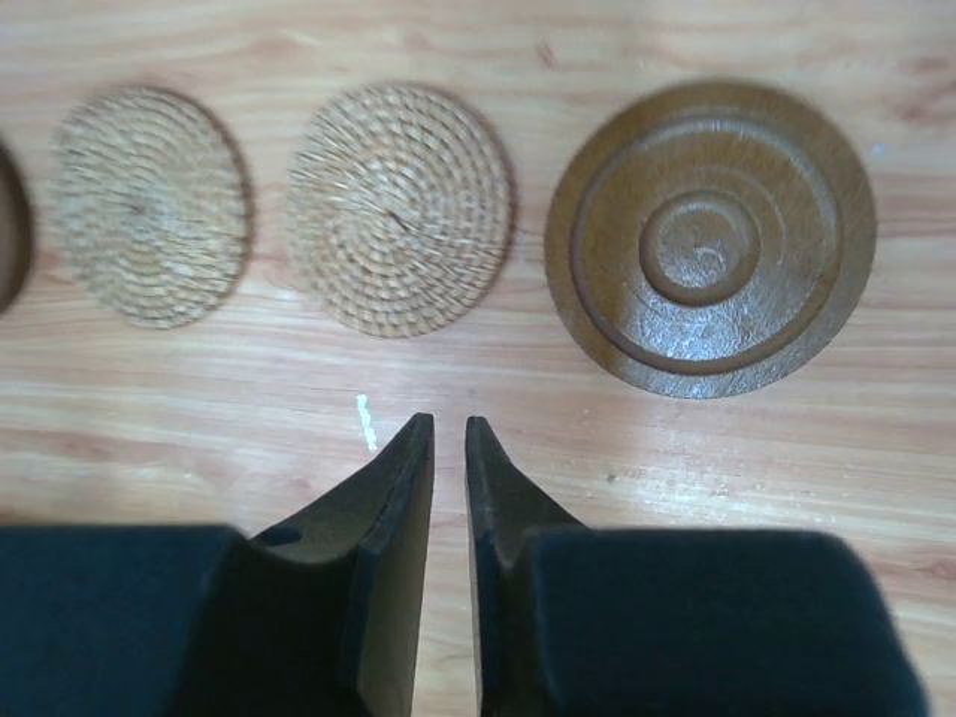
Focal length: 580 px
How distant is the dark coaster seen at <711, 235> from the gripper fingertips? 4.8 in.
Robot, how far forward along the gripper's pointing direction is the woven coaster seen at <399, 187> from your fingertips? 4.7 in.
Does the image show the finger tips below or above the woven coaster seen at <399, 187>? Below.
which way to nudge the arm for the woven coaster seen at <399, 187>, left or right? Left.
